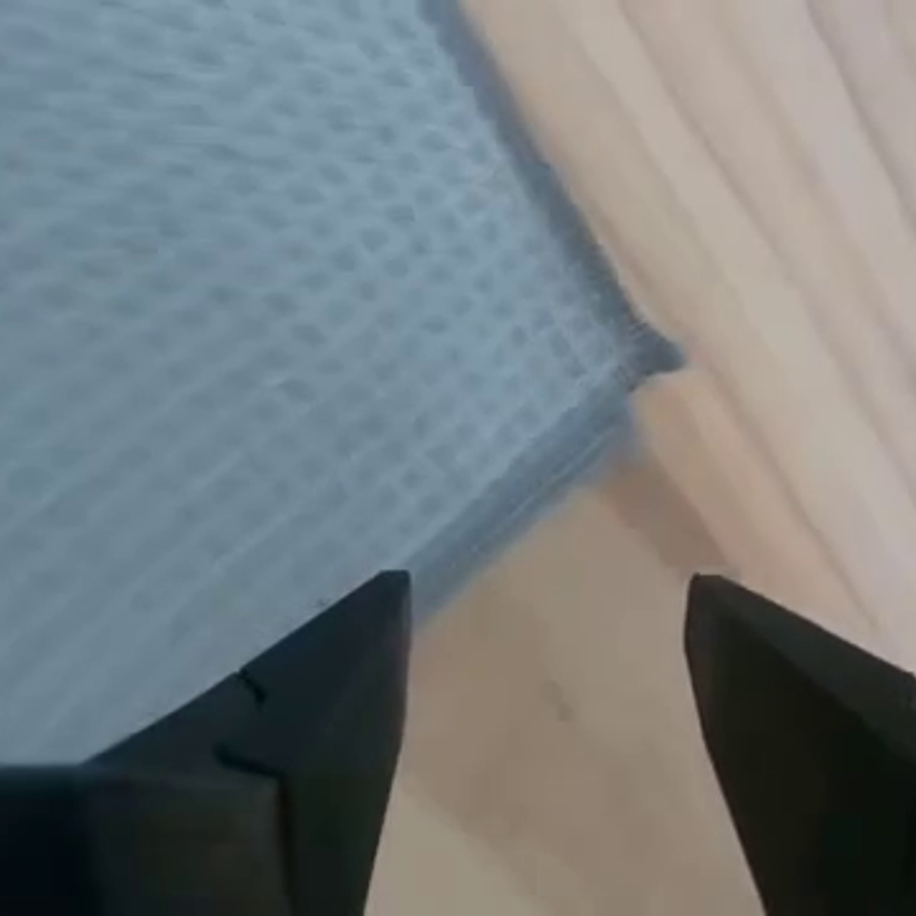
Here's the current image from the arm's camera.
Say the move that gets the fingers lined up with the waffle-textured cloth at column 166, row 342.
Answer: Just 0.066m to the left and 0.026m up.
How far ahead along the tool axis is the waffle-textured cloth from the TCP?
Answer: Roughly 0.042m.
